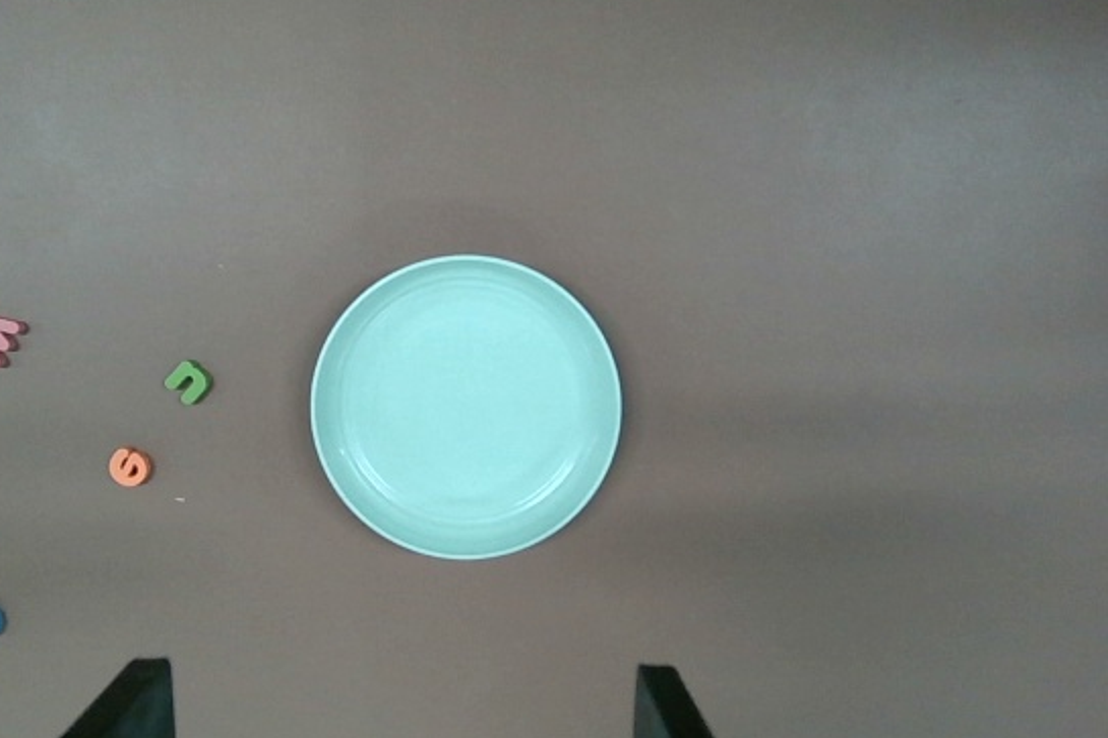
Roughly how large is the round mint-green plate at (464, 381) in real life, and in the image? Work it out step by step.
True size ≈ 19.8 cm
Edge pixels: (312, 407), (621, 407)
Size in pixels = 621 - 312 = 309 px
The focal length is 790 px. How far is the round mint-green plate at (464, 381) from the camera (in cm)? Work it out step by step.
Distance = focal length · true size / size in pixels = 790 · 19.8 / 309 = 50.6 cm
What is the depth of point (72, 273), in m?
0.516
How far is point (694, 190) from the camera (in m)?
0.500
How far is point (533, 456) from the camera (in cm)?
52.7
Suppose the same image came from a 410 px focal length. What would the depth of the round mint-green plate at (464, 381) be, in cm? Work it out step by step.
Distance = focal length · true size / size in pixels = 410 · 19.8 / 309 = 26.3 cm
